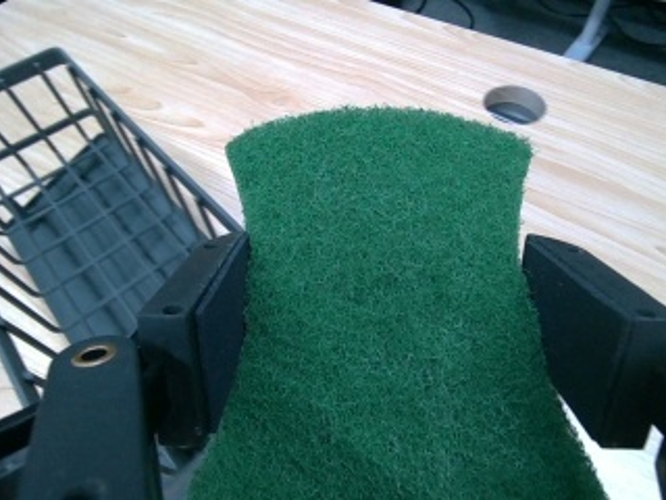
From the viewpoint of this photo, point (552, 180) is 0.32 metres away.
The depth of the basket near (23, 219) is 0.29 metres.
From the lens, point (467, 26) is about 1.58 metres away.
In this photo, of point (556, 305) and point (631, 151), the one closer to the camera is point (556, 305).
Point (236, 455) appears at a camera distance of 0.08 metres.
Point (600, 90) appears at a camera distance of 0.37 metres.
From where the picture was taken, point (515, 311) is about 0.09 metres away.
